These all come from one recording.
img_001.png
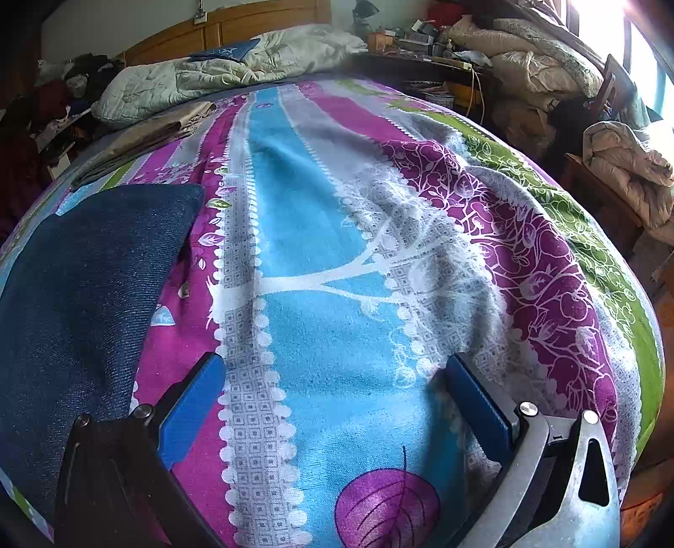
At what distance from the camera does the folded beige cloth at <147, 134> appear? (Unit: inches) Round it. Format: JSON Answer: {"answer_in": 13}
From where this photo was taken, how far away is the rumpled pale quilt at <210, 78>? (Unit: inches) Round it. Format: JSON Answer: {"answer_in": 30}
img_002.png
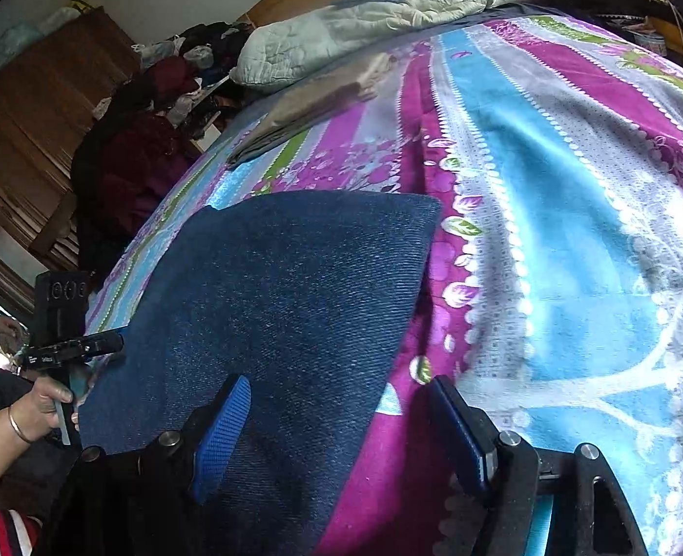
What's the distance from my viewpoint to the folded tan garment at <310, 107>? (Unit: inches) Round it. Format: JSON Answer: {"answer_in": 16}
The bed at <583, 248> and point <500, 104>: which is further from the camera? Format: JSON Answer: {"answer": "point <500, 104>"}
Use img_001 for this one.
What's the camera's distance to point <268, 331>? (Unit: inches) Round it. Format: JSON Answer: {"answer_in": 4}
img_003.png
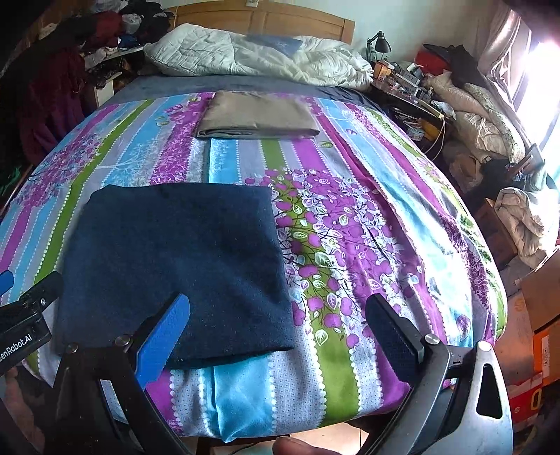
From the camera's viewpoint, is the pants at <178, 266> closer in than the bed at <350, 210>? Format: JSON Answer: {"answer": true}
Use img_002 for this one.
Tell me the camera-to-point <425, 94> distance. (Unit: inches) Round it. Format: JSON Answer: {"answer_in": 12}
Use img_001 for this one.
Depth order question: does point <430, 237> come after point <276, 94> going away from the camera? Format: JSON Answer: {"answer": false}
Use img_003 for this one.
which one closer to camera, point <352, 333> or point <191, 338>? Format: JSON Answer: {"answer": "point <191, 338>"}
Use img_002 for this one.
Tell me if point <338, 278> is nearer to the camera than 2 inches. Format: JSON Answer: {"answer": false}
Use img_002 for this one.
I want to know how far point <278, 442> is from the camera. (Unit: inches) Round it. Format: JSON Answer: {"answer_in": 4}
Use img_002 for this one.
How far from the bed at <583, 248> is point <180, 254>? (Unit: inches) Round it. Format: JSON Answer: {"answer_in": 12}
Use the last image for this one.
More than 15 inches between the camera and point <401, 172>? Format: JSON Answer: {"answer": true}
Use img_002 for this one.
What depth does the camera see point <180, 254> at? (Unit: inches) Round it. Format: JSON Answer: {"answer_in": 10}
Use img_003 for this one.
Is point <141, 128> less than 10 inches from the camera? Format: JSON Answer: {"answer": false}
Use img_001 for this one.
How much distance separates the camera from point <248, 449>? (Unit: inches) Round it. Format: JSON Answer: {"answer_in": 3}
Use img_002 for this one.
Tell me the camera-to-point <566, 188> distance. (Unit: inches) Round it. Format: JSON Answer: {"answer_in": 5}
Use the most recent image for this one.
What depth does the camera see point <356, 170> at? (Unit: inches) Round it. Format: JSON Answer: {"answer_in": 19}
